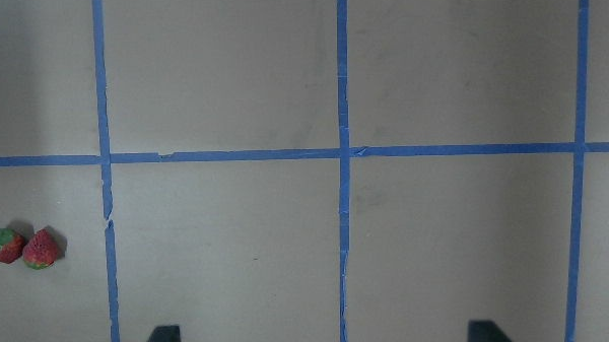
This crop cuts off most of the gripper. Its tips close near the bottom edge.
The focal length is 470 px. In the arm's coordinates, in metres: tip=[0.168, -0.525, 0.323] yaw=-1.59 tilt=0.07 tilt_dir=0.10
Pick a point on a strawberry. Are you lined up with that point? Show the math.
Strawberry: at (5, 244)
Where the gripper would land: (303, 209)
Gap right in the image ≈ -0.295 m
Gap up in the image ≈ -0.025 m
Image right, in the arm's axes = (cos(yaw), sin(yaw)) = (cos(-1.59), sin(-1.59)) = (-0.019, -1.000)
Image up, in the arm's axes = (-sin(yaw), cos(yaw)) = (1.000, -0.019)
Move = gap right × image right + gap up × image up = -0.295 × (-0.019, -1.000) + (-0.025) × (1.000, -0.019) = (-0.019, 0.295) m
New position = tip + move = (0.168, -0.525) + (-0.019, 0.295) = (0.149, -0.230) m
Length of the move = √((-0.019)² + 0.295²) = 0.296 m
Lined up (within 0.02 m)? 0.296 ≥ 0.02, so no
